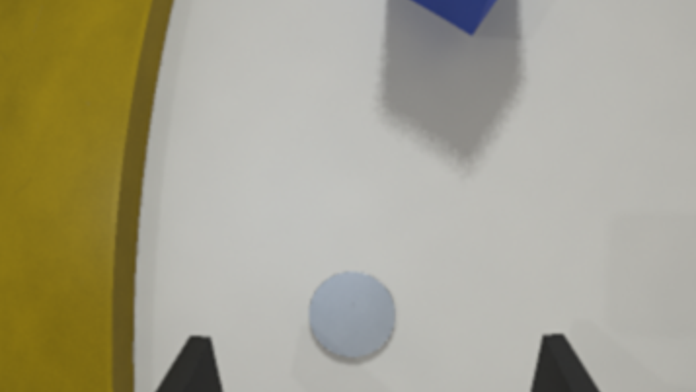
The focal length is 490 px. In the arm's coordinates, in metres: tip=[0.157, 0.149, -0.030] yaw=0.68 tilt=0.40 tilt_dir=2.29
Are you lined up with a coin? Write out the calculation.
Coin: at (352, 314)
Where the gripper would land: (378, 342)
Gap right in the picture ≈ -0.007 m
Gap up in the picture ≈ 0.008 m
Picture right, in the arm's axes = (cos(yaw), sin(yaw)) = (cos(0.68), sin(0.68)) = (0.778, 0.629)
Picture up, in the arm's axes = (-sin(yaw), cos(yaw)) = (-0.629, 0.778)
Move = gap right × picture right + gap up × picture up = -0.007 × (0.778, 0.629) + 0.008 × (-0.629, 0.778) = (-0.010, 0.002) m
Target = tip + move = (0.157, 0.149) + (-0.010, 0.002) = (0.147, 0.151) m
Distance to move = √((-0.010)² + 0.002²) = 0.010 m
Lined up (within 0.02 m)? 0.010 < 0.02, so yes
